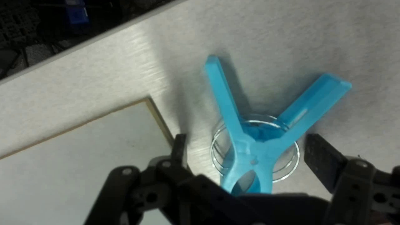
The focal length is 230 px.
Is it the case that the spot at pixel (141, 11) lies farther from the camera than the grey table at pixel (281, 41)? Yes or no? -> yes
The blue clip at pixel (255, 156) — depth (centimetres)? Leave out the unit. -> 15.3
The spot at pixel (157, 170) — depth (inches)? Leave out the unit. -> 4.4
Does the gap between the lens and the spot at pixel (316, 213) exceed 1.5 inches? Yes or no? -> yes
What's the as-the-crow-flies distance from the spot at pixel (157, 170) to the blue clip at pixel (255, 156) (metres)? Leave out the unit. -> 0.071
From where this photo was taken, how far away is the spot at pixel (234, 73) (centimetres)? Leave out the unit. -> 14.8
